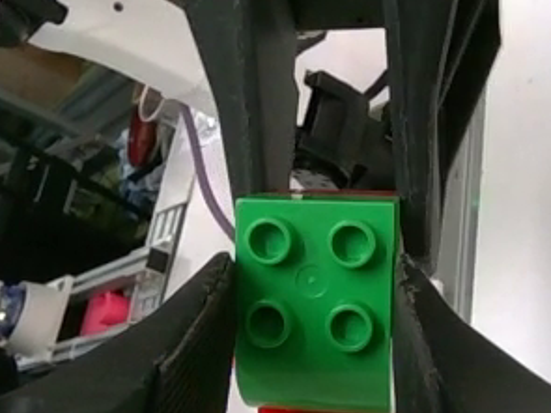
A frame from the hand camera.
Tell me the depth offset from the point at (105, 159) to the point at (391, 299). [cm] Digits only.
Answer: -315.2
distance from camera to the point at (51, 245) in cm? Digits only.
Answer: 243.0
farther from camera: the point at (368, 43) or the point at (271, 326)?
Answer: point at (368, 43)
